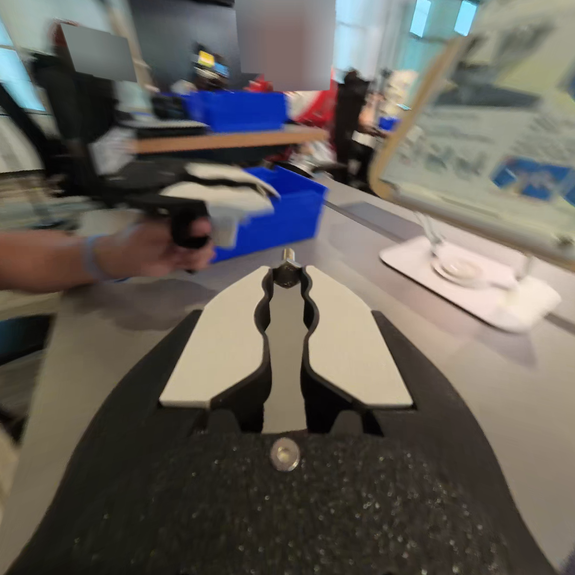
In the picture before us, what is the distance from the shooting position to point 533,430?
0.217m

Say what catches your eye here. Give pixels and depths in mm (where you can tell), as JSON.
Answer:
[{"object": "worktop", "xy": [435, 357]}, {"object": "blue bin", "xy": [287, 208], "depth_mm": 432}, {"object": "bolt", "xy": [286, 269], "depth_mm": 136}]

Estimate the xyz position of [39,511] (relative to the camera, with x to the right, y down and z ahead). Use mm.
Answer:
(-177, 159, 172)

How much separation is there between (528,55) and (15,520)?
2.063 ft

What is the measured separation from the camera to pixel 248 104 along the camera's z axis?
77.0 centimetres

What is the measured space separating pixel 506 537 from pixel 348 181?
5.543 feet

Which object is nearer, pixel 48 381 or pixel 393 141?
pixel 48 381

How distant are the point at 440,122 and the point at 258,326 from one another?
1.319 feet

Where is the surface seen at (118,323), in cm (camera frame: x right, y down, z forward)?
(-22.0, 4.7, 31.5)

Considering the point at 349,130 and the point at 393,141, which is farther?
the point at 349,130

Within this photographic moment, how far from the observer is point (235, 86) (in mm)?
3312

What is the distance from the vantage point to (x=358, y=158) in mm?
2653

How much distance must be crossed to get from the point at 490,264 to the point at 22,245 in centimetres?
71.3

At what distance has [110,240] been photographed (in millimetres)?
277

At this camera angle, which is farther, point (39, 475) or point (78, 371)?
point (78, 371)

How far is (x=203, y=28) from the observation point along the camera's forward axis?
113.05 inches

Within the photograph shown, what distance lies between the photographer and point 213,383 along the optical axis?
6.7 centimetres

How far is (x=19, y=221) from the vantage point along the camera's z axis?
7.801 feet
